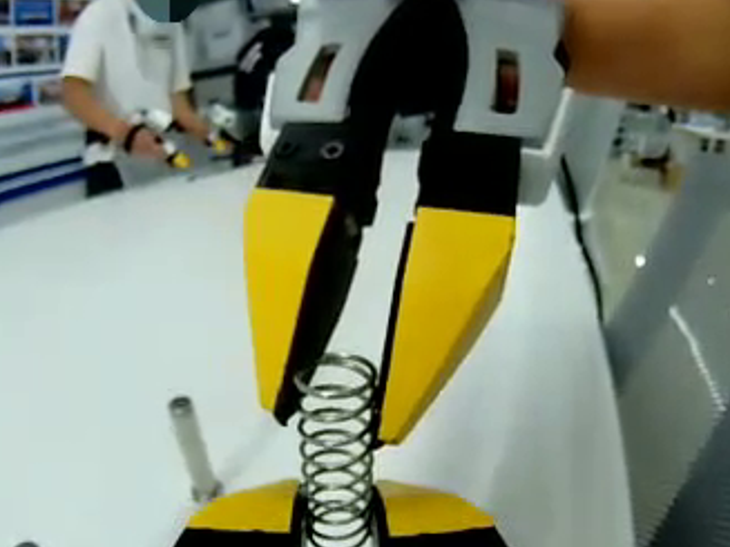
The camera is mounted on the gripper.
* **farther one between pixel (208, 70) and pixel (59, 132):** Pixel (208, 70)
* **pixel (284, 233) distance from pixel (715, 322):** 31.1 centimeters
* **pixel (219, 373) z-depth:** 32.0 centimeters
